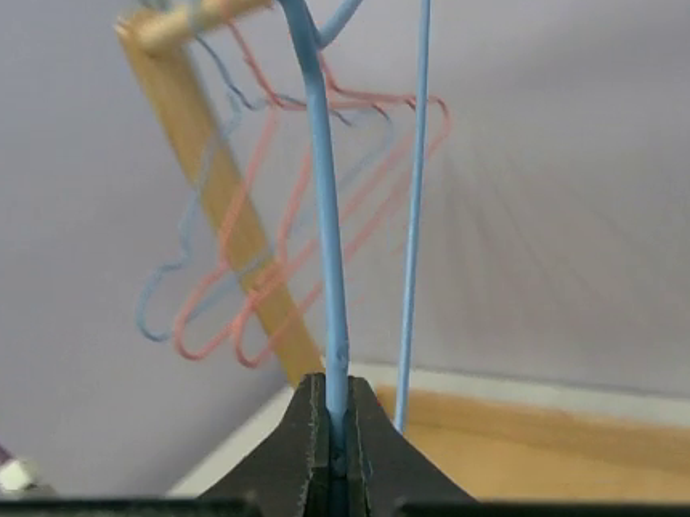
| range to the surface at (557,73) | 65.1cm |
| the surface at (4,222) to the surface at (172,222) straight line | 24.1cm |
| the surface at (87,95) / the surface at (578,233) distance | 66.3cm |
